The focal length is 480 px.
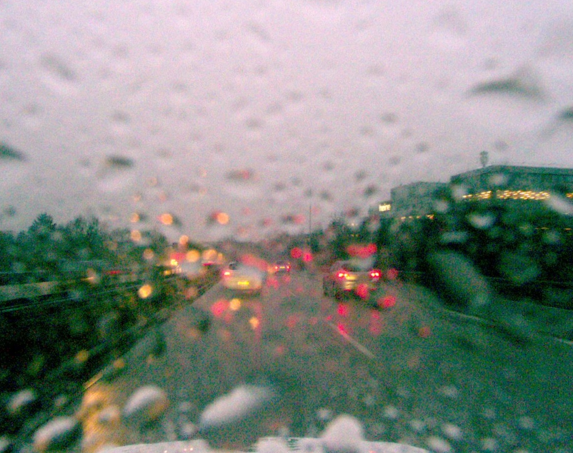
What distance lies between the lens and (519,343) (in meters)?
8.75

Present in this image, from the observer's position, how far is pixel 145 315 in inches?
476

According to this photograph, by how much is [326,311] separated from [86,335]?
33.7 feet

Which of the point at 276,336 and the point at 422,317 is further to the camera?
the point at 422,317

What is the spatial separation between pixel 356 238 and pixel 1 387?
46.6ft

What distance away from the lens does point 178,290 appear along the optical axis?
22162mm

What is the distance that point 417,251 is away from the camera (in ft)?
119

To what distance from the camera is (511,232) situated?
92.8ft

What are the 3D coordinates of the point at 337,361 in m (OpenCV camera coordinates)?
(0.74, 2.00, 7.11)

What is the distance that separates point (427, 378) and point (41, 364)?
5.22 meters

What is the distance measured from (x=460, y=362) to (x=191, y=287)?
1887 centimetres

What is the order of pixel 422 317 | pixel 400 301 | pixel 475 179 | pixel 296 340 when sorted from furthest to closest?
1. pixel 475 179
2. pixel 400 301
3. pixel 422 317
4. pixel 296 340

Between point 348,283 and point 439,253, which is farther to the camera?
point 439,253

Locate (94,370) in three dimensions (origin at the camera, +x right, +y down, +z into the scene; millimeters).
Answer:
(-2712, 2011, 6478)

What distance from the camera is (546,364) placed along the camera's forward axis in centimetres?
688

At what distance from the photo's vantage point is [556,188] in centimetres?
2608

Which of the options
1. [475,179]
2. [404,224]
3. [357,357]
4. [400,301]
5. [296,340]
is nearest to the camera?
[357,357]

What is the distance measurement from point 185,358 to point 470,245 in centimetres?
2383

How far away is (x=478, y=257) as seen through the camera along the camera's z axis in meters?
27.9

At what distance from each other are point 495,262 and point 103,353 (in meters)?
22.3

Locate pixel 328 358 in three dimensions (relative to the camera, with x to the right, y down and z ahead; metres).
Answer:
(0.64, 2.02, 7.34)

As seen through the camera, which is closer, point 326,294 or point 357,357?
point 357,357

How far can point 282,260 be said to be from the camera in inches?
1904
